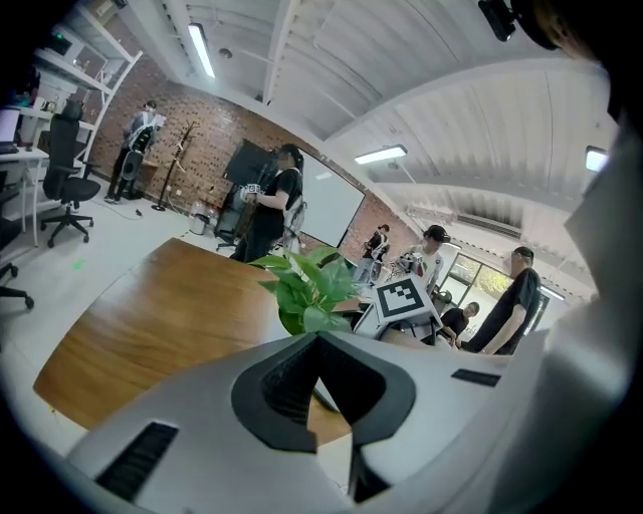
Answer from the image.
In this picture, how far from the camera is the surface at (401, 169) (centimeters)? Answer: 292.0 cm
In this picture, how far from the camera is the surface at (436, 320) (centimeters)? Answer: 15.8 cm
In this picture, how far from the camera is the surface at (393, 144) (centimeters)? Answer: 221.6 cm
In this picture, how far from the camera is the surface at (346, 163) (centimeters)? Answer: 335.6 cm
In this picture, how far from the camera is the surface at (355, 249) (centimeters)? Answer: 434.7 cm
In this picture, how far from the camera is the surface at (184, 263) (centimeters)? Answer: 37.4 cm
